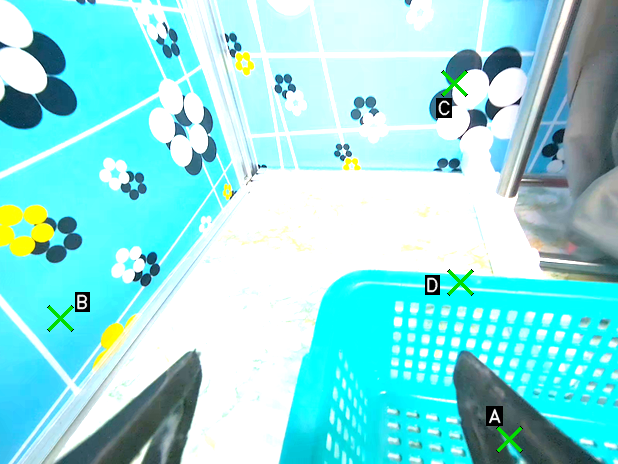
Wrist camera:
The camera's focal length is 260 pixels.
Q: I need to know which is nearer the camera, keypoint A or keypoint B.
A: Keypoint A
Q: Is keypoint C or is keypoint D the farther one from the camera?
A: Keypoint C
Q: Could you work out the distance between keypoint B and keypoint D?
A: 0.394 meters
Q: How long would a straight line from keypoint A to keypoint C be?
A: 0.497 meters
